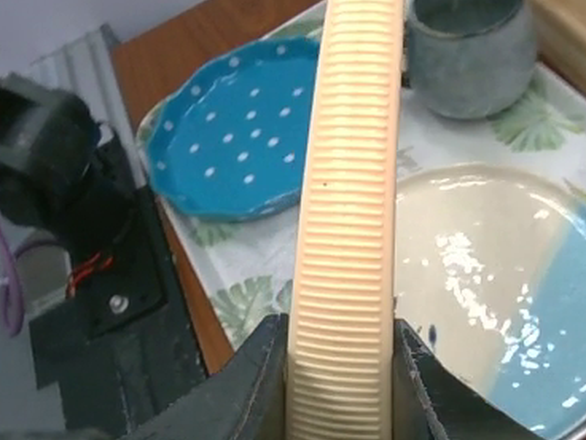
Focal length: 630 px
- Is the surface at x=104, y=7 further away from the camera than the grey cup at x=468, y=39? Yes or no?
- Yes
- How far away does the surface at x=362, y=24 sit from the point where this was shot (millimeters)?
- 120 mm
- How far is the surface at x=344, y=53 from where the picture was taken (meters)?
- 0.119 m
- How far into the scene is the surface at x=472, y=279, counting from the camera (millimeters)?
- 400 mm
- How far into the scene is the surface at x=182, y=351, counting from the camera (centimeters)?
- 46.1 cm
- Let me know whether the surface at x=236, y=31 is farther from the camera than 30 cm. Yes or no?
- Yes
